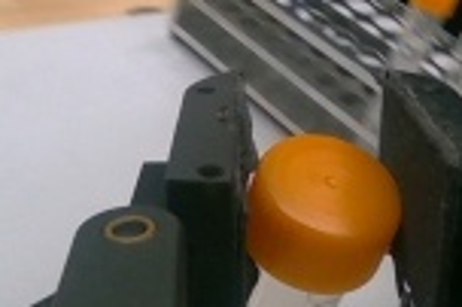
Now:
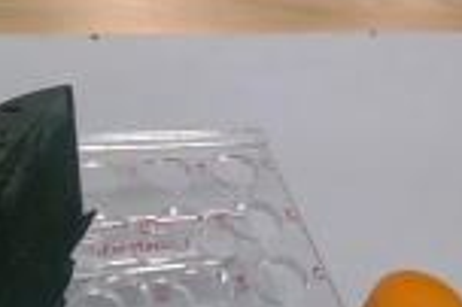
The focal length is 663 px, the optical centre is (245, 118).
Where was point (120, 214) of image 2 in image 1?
out of view
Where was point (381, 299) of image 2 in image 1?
moved
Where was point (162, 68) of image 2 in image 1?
out of view
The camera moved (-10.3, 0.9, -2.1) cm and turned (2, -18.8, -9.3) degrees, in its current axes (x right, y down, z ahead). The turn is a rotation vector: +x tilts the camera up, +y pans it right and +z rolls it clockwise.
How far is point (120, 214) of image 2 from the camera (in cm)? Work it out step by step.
Same point in image 1: out of view, so can't triangulate
Estimated depth ~ 20.4 cm
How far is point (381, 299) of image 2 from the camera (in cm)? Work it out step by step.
Same point in image 1: it moved, so can't triangulate
Estimated depth ~ 12.7 cm
